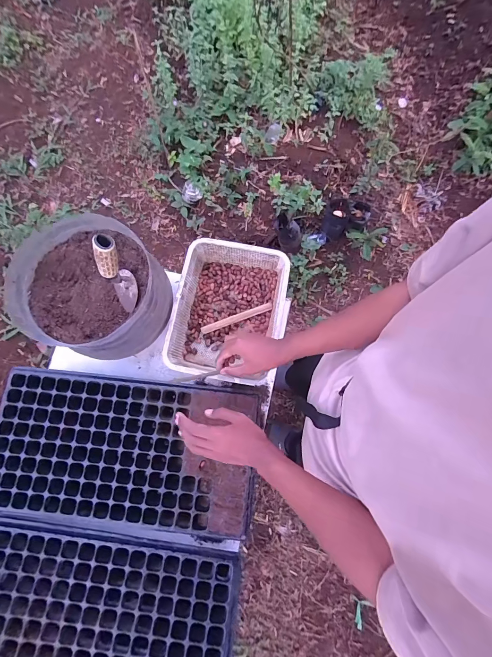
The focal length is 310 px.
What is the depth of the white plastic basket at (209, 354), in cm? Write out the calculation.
Edges: (211, 238), (211, 371)
Actual size ≈ 28.7 cm
Size in the image = 371 - 238 = 133 px
Distance from the camera = focal length * actual size / size in the image = 310 * 28.7 / 133 = 66.9 cm
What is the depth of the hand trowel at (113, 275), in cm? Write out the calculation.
Edges: (94, 234), (135, 307)
Actual size ≈ 13.7 cm
Size in the image = sqrt((135 - 94)^2 + (307 - 234)^2) = 84 px
Distance from the camera = focal length * actual size / size in the image = 310 * 13.7 / 84 = 50.6 cm
